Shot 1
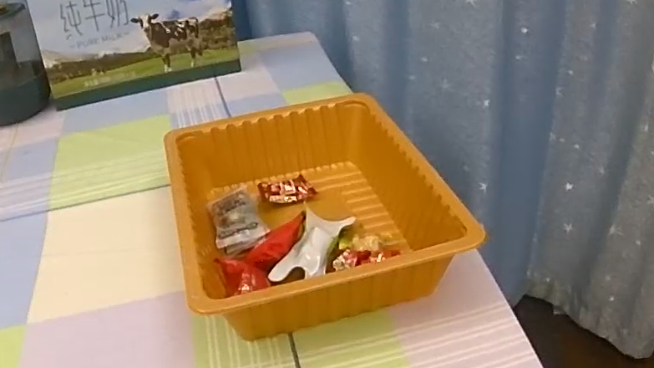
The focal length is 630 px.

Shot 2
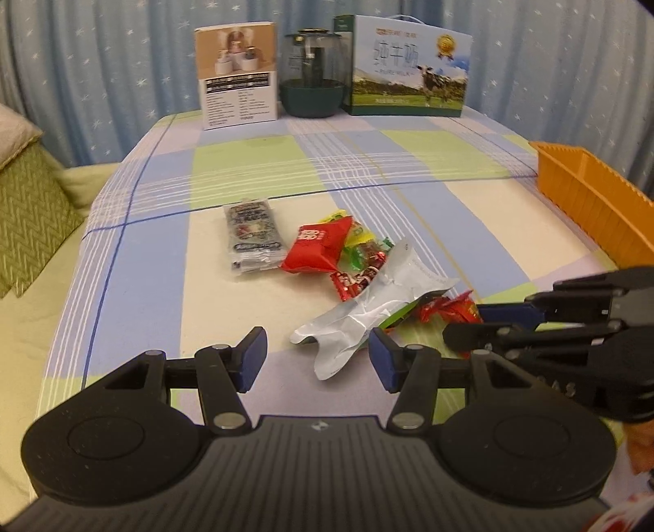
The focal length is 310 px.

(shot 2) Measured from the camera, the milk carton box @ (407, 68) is 499 millimeters away.
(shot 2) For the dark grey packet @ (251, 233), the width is 41 millimeters.
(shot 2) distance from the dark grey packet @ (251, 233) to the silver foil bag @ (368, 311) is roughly 114 millimeters
